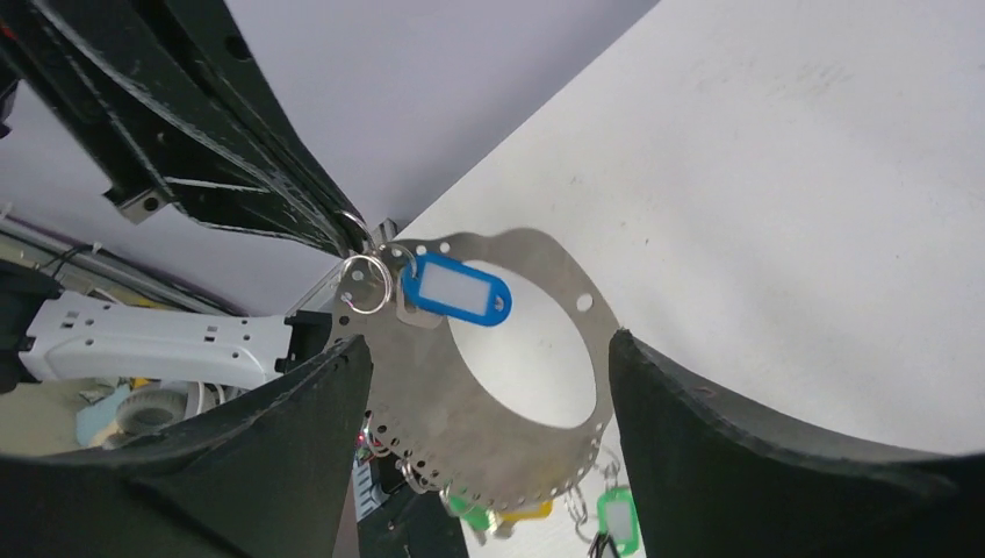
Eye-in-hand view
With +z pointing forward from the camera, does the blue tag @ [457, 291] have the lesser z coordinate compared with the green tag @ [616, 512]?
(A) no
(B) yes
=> B
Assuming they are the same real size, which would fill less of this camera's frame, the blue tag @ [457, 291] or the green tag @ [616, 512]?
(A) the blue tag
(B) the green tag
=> B
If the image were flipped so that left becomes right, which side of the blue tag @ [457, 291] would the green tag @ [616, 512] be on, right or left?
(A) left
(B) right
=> A
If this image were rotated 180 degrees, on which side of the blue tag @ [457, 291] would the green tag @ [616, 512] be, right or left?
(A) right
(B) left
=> B
